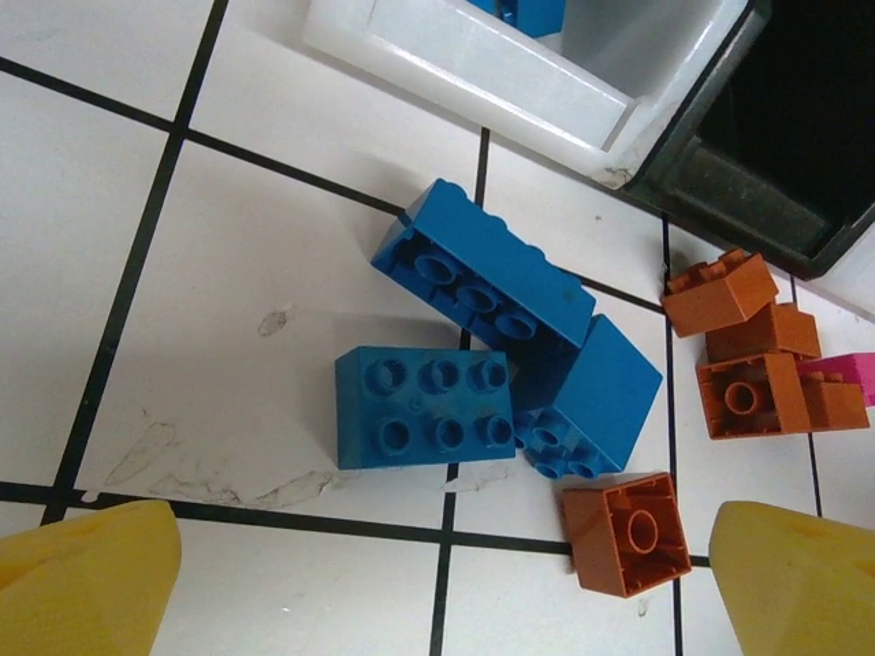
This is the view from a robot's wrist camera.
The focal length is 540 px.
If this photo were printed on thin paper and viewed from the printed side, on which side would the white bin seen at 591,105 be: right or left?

right

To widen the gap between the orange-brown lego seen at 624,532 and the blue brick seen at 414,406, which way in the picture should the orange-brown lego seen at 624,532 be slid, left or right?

right

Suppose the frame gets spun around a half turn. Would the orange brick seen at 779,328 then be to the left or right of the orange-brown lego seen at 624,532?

left

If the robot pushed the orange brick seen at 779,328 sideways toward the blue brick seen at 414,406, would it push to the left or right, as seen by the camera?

left

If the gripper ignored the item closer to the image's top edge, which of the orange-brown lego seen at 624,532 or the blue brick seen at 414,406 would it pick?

the orange-brown lego

